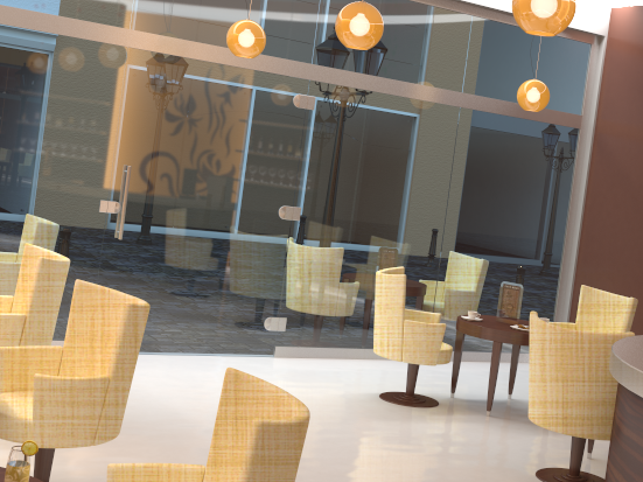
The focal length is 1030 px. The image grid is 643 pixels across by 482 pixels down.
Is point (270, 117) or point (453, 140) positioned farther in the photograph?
point (453, 140)

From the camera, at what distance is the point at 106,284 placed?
8641 mm

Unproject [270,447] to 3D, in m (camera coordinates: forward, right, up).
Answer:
(3.02, -0.14, -0.59)

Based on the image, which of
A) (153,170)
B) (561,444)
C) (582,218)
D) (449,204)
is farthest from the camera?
(582,218)

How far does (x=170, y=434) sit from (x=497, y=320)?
10.1 ft

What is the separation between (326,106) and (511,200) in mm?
2303

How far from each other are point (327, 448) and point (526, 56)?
525 cm

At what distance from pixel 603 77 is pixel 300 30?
347 cm

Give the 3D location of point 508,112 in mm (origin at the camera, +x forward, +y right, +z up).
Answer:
(10212, 1868, 1286)

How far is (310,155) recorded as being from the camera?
931 centimetres

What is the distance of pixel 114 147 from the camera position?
853 cm

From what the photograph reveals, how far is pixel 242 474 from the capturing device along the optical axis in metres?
3.01

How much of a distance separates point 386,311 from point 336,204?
1788mm

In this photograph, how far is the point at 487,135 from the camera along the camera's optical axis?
10.1m

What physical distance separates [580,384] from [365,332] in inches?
153

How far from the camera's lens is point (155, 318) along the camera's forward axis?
886 centimetres

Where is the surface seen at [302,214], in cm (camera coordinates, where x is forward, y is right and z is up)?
(935, -16, 24)

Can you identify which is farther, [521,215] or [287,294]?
[521,215]

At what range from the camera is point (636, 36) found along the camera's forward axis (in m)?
10.2

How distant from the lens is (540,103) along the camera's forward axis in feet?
29.8

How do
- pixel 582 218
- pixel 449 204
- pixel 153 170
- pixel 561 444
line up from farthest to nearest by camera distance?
pixel 582 218 > pixel 449 204 > pixel 153 170 > pixel 561 444

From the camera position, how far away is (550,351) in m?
6.18

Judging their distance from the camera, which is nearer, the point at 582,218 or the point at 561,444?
the point at 561,444
